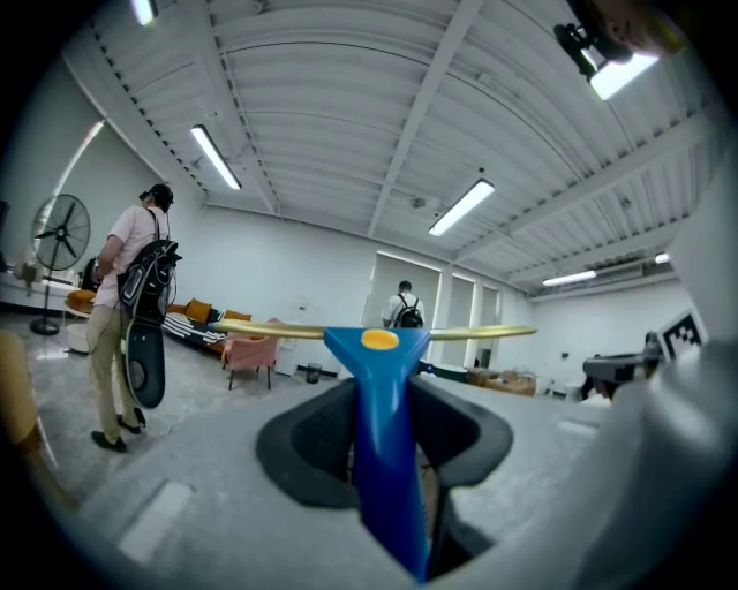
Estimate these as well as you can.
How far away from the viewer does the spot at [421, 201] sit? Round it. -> Around 71in
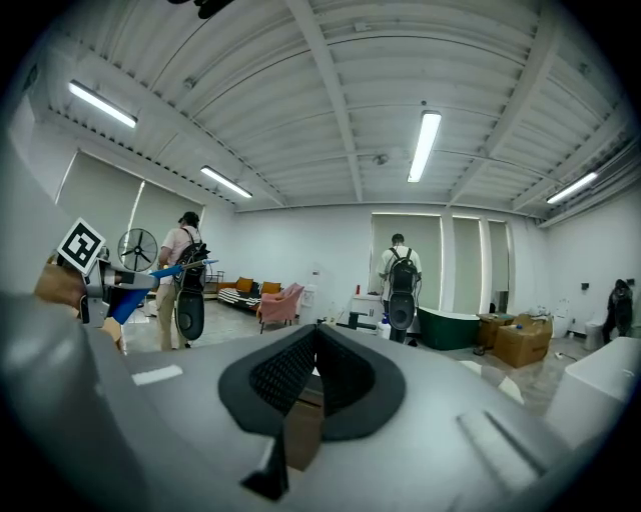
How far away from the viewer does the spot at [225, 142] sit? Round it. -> Around 70in
